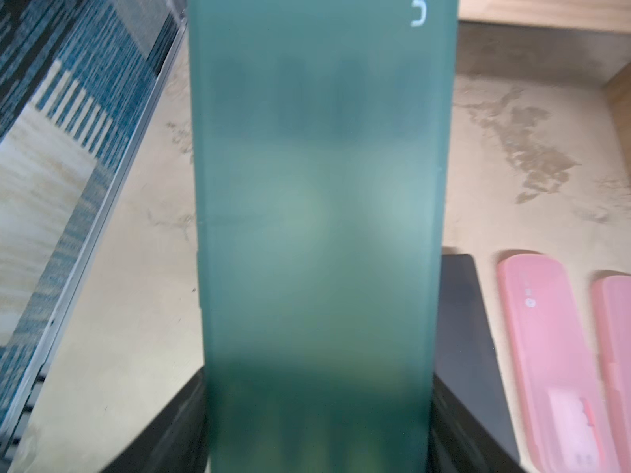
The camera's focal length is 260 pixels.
Input: Which of point [146, 38] and the large dark green pencil case @ [320, 205] is at the greater distance from the camera? Use a full sentence.
Output: Of the two, point [146, 38] and the large dark green pencil case @ [320, 205], the farther is point [146, 38].
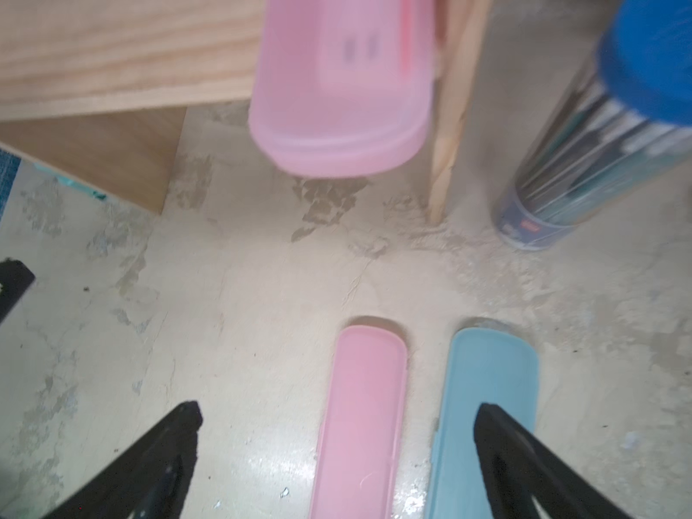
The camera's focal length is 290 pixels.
Input: Which of point [224, 464] and the pink case @ [340, 90] is at the greater distance from the camera? Use a full sentence.
Output: Of the two, point [224, 464] and the pink case @ [340, 90], the farther is point [224, 464].
